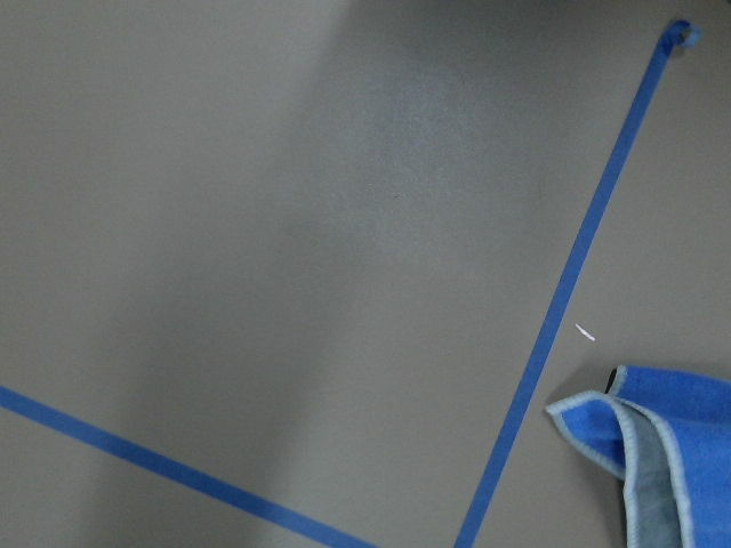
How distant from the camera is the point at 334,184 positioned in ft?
1.029

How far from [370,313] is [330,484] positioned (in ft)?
0.325

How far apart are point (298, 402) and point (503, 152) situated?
19.3 cm

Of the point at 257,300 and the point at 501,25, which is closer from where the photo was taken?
the point at 257,300

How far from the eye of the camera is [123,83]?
30.9cm

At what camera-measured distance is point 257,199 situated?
30.9cm

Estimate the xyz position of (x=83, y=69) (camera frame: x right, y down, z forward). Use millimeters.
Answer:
(-166, -119, 309)

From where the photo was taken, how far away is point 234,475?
0.295m

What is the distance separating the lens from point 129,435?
29.2 cm

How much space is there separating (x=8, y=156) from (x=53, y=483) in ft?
0.607

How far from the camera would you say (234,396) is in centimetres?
29.9

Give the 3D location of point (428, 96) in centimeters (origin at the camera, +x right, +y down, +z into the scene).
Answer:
(3.8, -10.8, 32.3)

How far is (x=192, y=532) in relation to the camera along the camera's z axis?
290 mm

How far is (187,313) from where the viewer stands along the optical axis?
0.301 metres

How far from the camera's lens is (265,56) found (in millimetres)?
317

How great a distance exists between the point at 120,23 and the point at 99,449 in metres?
0.247

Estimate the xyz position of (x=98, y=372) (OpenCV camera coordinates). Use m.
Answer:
(-0.149, 0.056, 0.294)

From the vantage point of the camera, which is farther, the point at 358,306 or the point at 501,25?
the point at 501,25

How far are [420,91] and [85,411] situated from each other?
0.879ft

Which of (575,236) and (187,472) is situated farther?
(575,236)

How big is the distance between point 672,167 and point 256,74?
0.263m
